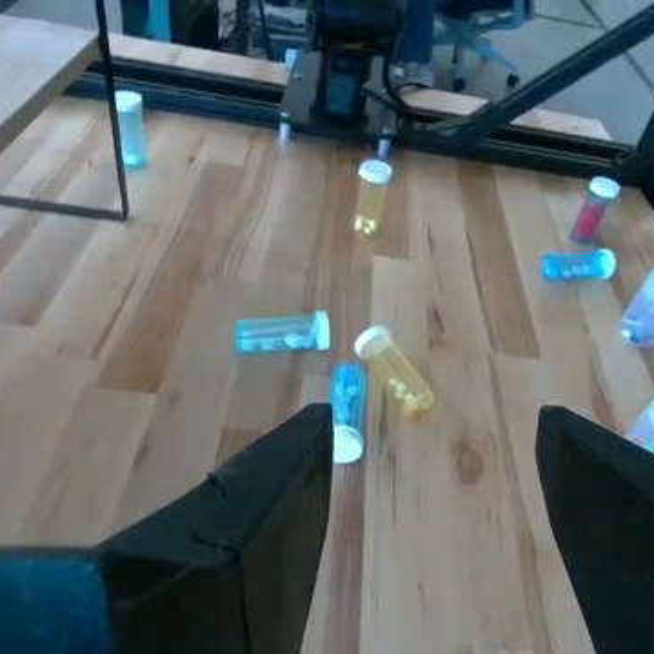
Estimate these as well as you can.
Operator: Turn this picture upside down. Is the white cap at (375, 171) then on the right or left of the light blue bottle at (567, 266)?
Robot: right
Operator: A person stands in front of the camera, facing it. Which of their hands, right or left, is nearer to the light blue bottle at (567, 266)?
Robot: left
